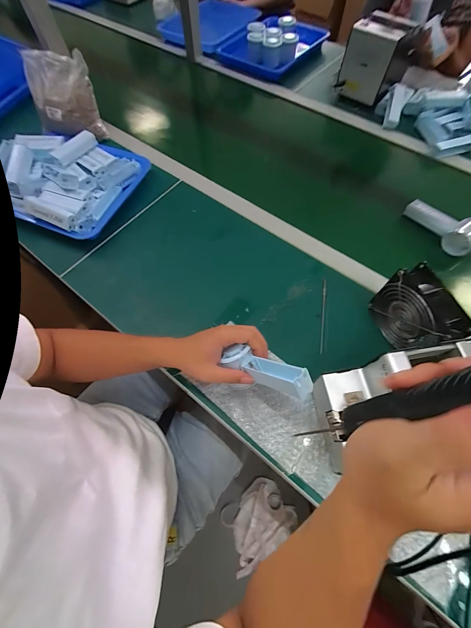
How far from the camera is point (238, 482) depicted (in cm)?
97.4

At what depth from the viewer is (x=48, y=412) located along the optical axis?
291mm

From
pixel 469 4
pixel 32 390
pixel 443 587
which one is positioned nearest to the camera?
pixel 32 390

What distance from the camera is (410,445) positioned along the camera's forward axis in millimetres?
127

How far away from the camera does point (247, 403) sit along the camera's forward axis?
0.419m

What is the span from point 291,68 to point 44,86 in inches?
27.47

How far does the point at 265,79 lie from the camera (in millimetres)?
886

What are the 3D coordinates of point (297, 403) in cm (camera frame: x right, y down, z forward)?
(9.5, 13.8, 41.4)

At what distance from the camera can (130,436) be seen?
40.5cm

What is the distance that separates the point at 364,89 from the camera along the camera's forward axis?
30.01 inches

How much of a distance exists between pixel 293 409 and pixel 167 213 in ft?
1.650

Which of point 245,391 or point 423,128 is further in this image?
point 423,128

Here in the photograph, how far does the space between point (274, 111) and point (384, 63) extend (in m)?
0.317

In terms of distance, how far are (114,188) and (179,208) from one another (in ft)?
0.494

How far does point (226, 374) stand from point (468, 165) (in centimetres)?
83.3

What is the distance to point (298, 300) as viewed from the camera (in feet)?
1.632

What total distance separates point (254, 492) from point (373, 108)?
4.189ft

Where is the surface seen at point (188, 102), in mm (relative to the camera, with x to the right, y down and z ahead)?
(-176, -785, 1000)

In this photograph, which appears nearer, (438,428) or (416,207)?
(438,428)

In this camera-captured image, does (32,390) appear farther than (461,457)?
Yes

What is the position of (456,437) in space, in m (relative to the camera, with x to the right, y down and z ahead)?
(0.092, 0.052, 0.113)

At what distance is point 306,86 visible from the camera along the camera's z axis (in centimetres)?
82.2

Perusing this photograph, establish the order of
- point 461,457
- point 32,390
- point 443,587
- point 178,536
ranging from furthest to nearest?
point 178,536 → point 443,587 → point 32,390 → point 461,457
